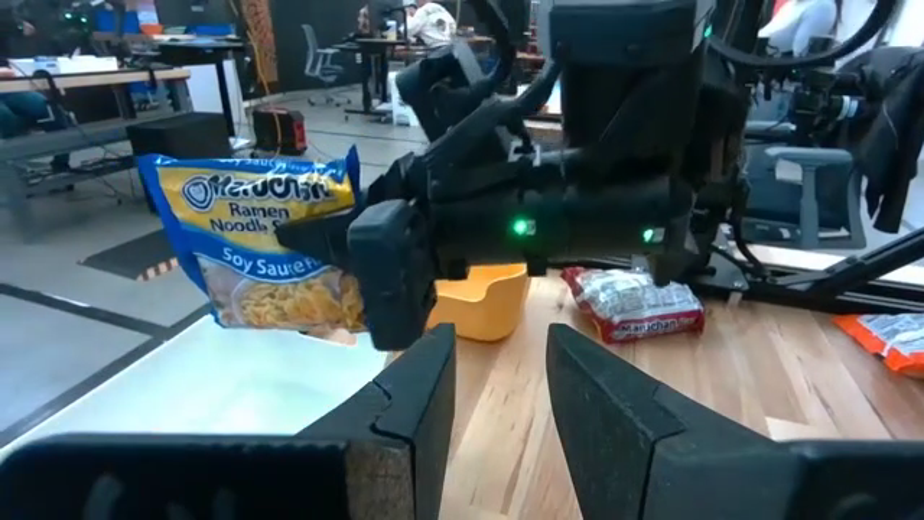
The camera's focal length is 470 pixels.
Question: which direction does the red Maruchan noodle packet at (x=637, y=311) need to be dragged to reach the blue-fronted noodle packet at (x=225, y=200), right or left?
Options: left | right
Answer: left

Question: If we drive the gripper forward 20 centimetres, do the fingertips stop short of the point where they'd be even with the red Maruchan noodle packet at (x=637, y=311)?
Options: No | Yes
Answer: Yes

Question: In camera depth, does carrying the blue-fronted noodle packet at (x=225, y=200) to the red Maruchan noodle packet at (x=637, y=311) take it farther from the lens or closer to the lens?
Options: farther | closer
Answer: farther

